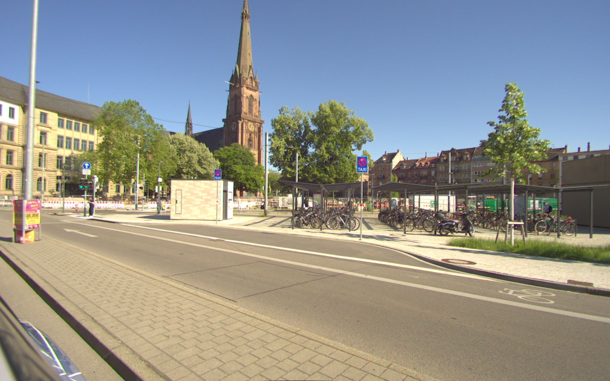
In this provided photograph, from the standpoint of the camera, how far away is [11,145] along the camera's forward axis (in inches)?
2393

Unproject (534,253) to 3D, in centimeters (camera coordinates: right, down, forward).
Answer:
(724, 194, 979)

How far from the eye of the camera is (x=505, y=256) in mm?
9240

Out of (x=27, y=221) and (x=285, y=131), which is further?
(x=285, y=131)

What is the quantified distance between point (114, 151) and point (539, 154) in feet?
232

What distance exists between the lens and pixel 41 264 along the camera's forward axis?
6.41 meters

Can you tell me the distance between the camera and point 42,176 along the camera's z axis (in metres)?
54.7

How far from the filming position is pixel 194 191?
22285mm

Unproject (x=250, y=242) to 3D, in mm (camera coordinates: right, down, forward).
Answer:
(-1835, 1906, 11713)

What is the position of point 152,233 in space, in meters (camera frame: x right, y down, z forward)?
(-6.82, 1.98, 14.65)

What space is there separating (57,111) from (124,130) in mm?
20036

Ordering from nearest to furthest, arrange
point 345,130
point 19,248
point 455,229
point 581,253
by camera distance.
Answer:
1. point 19,248
2. point 581,253
3. point 455,229
4. point 345,130

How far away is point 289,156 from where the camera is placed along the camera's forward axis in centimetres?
6088

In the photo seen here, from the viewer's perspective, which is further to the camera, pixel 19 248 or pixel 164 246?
pixel 164 246

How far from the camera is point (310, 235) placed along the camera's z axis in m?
14.1

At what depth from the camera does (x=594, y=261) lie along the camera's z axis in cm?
862

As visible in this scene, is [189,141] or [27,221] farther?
[189,141]

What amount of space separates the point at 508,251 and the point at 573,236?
879 centimetres

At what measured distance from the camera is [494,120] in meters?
11.6

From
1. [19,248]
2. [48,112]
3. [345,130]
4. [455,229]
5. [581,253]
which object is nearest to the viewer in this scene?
[19,248]

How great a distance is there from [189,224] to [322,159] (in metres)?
44.9

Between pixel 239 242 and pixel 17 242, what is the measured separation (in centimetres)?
662

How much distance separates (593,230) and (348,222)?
14.5 meters
